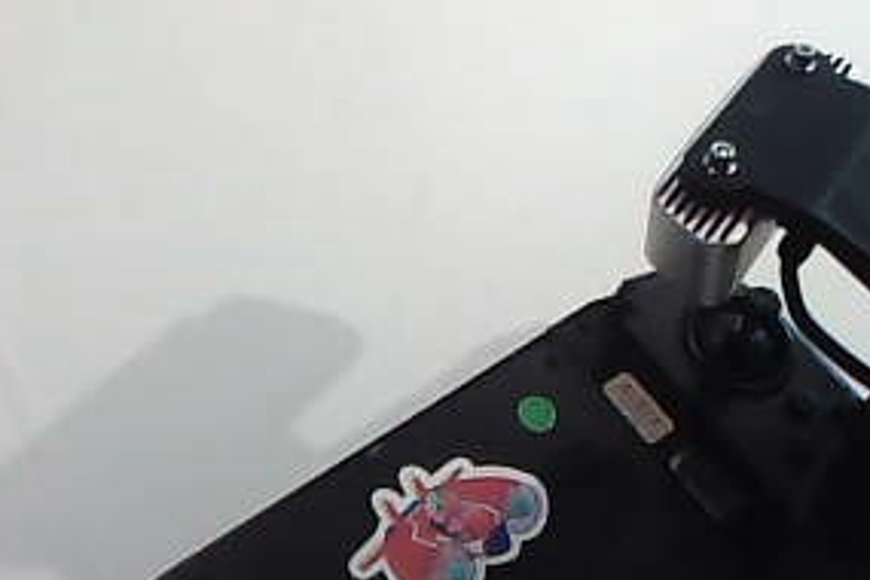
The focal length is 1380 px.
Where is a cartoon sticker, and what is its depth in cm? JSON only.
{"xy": [456, 520], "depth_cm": 33.1}
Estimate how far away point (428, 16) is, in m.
0.460
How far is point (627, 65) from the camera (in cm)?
47.6
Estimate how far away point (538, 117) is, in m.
0.450
